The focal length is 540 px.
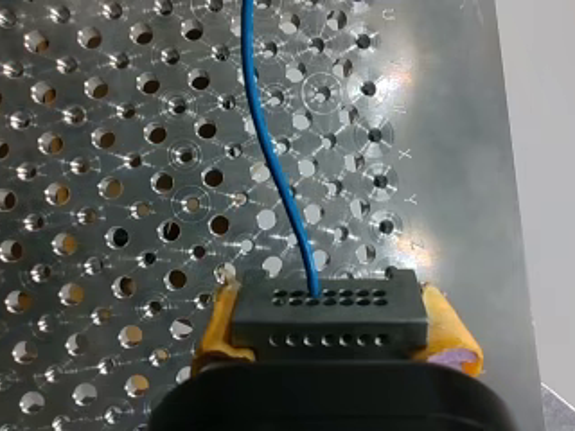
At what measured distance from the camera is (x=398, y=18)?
0.23 metres

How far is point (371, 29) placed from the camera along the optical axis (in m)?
0.23

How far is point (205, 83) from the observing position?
0.757 ft

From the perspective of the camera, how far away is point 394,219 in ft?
0.76

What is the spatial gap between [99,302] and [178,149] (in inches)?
2.71

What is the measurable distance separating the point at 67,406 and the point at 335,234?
0.13 m

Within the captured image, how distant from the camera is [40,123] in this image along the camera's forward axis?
8.68 inches

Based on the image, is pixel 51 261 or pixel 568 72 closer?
pixel 51 261

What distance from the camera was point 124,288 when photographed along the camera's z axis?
0.22 m

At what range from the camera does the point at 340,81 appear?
23.1 centimetres

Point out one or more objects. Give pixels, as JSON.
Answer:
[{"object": "black connector", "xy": [329, 318]}, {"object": "blue cable", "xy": [270, 153]}]

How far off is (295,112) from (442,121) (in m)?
0.07

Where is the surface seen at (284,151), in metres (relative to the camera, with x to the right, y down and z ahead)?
(-0.001, -0.027, 0.230)

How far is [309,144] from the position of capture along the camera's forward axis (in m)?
0.23

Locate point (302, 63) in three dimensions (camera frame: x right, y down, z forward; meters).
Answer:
(0.007, -0.064, 0.230)

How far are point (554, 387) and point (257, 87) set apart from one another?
0.632ft
